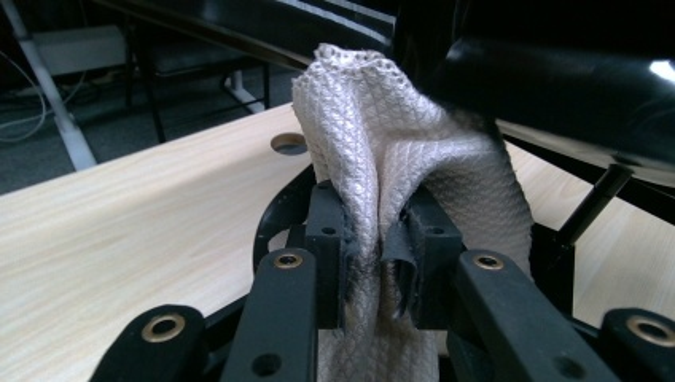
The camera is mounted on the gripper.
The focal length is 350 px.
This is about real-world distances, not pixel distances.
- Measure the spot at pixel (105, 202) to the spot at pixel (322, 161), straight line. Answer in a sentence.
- A straight line from the spot at pixel (105, 202) to the spot at pixel (322, 161) would be 30.4 centimeters long.
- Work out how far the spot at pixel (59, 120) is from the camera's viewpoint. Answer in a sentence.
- The spot at pixel (59, 120) appears at a camera distance of 133.2 centimeters.
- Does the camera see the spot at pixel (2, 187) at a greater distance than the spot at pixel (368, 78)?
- Yes
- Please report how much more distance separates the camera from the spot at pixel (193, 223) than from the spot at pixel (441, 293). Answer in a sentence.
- Relative to the spot at pixel (441, 293), the spot at pixel (193, 223) is further back by 24.0 centimeters.
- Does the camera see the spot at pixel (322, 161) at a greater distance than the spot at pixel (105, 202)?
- No
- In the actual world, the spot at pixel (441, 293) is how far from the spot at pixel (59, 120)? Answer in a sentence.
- The 3D distance between the spot at pixel (441, 293) and the spot at pixel (59, 120) comes to 169.7 centimeters.
